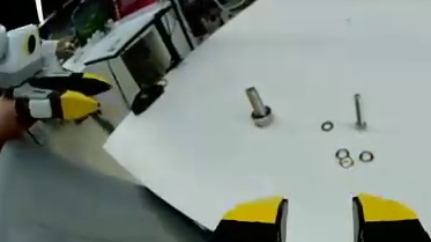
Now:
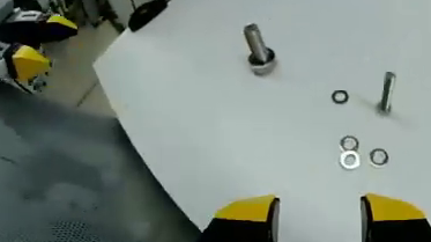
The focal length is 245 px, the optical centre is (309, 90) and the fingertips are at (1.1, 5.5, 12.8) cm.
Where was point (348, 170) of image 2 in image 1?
[345, 170]
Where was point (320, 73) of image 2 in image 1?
[308, 114]
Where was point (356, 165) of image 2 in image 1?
[350, 165]
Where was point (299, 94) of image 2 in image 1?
[294, 133]
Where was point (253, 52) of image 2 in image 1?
[255, 109]
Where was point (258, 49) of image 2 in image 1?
[258, 105]
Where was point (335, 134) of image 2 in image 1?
[329, 152]
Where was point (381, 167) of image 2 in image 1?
[370, 162]
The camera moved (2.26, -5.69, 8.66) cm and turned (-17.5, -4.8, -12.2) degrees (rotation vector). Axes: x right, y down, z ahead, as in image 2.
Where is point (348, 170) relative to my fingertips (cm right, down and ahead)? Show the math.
Match in image 1: (345, 170)
Lens distortion: small
With the camera's turn undone = (345, 170) rotated by (17.5, 4.8, 12.2) degrees = (354, 101)
Shift in y = 101 - 170 = -69 px
Pixels from centre = 101 - 90 = 11 px
Depth = (focal length * move down - pixels from centre * move ahead) / shift = (245 * (-5.69) - 11 * 8.66) / (-69) = (-1394.05 - 95.26) / (-69) = -1489.31 / (-69) = 21.6 cm
Right of the camera ~ 3.6 cm
Down from the camera ~ 7.4 cm
From the fingertips = (right, down, depth) - fingertips = (3.6, 7.4, 21.6) - (1.1, 5.5, 12.8) = (2.5, 1.9, 8.8) cm
Between the fingers? no
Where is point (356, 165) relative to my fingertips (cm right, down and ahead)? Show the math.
Match in image 1: (350, 165)
Lens distortion: small
With the camera's turn undone = (350, 165) rotated by (17.5, 4.8, 12.2) degrees = (360, 98)
Shift in y = 98 - 165 = -67 px
Pixels from centre = 98 - 90 = 8 px
Depth = (focal length * move down - pixels from centre * move ahead) / shift = (245 * (-5.69) - 8 * 8.66) / (-67) = (-1394.05 - 69.28) / (-67) = -1463.33 / (-67) = 21.8 cm
Right of the camera ~ 4.3 cm
Down from the camera ~ 6.9 cm
From the fingertips = (right, down, depth) - fingertips = (4.3, 6.9, 21.8) - (1.1, 5.5, 12.8) = (3.2, 1.4, 9.0) cm
Between the fingers? no
